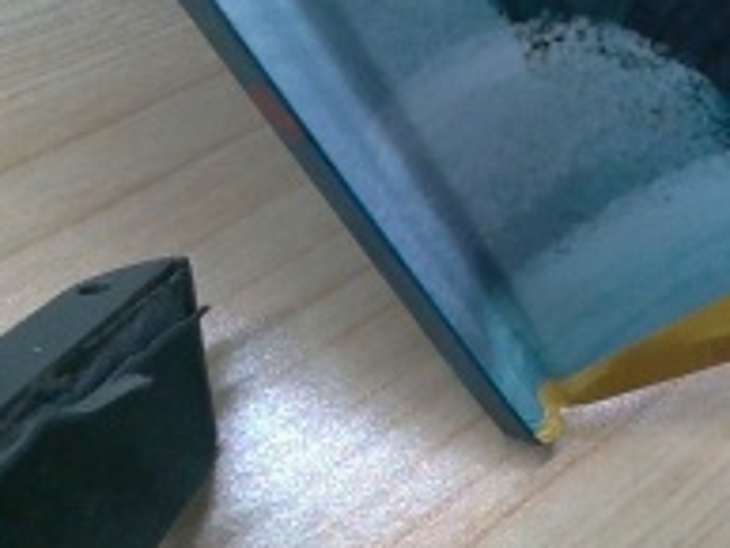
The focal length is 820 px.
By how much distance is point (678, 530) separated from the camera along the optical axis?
0.10m

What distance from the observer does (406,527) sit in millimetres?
97

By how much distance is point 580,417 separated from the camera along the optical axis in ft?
0.34

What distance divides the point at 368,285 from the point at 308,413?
0.02m

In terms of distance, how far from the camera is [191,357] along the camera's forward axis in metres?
0.09

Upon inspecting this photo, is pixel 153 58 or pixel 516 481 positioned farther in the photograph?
pixel 153 58

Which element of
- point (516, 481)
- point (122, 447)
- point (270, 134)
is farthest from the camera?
point (270, 134)

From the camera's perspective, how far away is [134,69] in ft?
0.41

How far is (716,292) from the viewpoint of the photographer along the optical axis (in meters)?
0.09

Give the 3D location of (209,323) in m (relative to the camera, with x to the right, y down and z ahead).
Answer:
(-0.019, 0.006, 0.108)

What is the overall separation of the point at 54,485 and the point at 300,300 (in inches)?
1.84

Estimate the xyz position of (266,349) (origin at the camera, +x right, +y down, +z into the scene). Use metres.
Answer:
(-0.012, 0.010, 0.107)

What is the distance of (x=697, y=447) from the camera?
0.10m

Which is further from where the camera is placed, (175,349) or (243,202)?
(243,202)

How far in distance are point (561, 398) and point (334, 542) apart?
3.2 centimetres

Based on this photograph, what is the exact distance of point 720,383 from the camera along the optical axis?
0.10m

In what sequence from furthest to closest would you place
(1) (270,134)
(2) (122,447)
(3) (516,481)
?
1. (1) (270,134)
2. (3) (516,481)
3. (2) (122,447)

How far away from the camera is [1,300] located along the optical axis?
0.359 ft

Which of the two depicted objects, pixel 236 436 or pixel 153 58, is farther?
pixel 153 58

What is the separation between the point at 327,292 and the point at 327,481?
0.03 meters

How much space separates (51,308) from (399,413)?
0.137ft

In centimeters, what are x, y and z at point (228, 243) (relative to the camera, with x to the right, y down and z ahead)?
(-1.7, -0.4, 11.3)

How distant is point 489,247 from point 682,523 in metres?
0.04
